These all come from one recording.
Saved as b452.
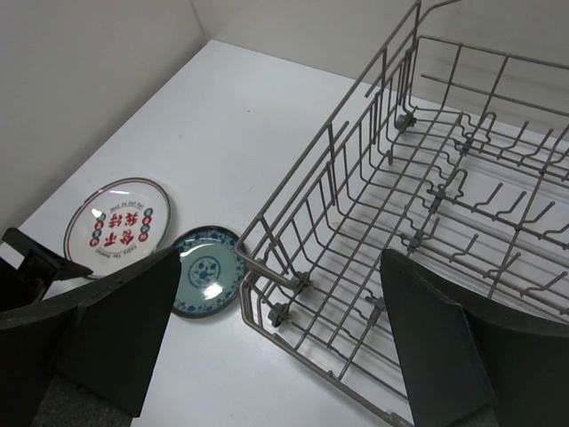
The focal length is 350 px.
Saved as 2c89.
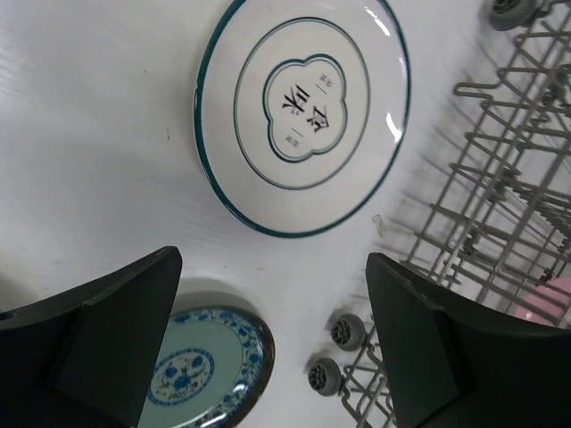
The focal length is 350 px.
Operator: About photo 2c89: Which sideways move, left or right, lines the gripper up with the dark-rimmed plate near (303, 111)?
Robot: right
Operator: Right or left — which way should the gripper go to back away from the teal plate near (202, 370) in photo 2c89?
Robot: right
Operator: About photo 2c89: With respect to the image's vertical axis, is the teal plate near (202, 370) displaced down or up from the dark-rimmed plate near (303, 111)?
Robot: down
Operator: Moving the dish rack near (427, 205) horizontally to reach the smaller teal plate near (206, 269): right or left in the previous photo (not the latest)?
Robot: left
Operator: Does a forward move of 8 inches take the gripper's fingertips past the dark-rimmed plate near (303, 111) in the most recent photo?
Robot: Yes.
